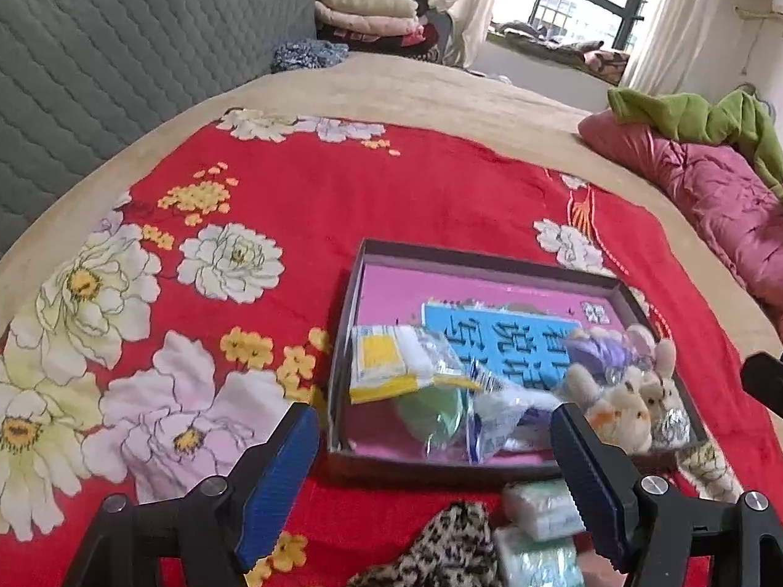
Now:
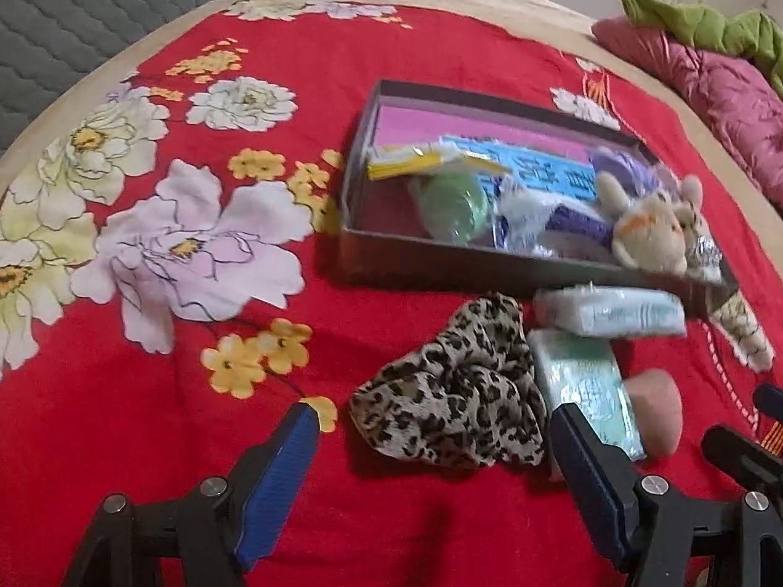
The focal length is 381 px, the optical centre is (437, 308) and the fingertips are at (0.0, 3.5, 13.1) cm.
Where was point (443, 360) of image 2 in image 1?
[417, 571]
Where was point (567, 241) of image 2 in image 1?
[536, 433]
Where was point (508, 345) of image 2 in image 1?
[474, 546]
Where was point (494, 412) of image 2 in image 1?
out of view
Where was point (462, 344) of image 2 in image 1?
[433, 559]
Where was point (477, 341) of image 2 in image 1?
[446, 553]
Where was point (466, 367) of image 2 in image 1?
[437, 573]
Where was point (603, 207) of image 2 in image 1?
[573, 396]
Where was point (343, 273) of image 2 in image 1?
[331, 475]
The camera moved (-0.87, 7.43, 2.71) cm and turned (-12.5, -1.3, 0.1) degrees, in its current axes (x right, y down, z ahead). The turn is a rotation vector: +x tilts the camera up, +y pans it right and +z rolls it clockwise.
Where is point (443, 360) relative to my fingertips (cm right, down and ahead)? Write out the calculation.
Match in image 1: (417, 571)
Lens distortion: too large to triangulate
Depth by eye ≈ 15.7 cm
Right of the camera = (x - centre x) * depth / focal length = (443 - 437) * 15.7 / 381 = 0.2 cm
Down from the camera = (y - centre y) * depth / focal length = (360 - 308) * 15.7 / 381 = 2.1 cm
From the fingertips = (right, down, depth) - fingertips = (0.2, 2.1, 15.7) - (0.0, 3.5, 13.1) = (0.2, -1.4, 2.6) cm
Between the fingers? no
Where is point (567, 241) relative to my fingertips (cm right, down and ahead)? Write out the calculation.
Match in image 1: (536, 433)
Lens distortion: too large to triangulate
Depth by eye ≈ 23.1 cm
Right of the camera ≈ 8.3 cm
Down from the camera ≈ -4.3 cm
From the fingertips = (right, down, depth) - fingertips = (8.3, -4.3, 23.1) - (0.0, 3.5, 13.1) = (8.3, -7.8, 10.0) cm
Between the fingers? no
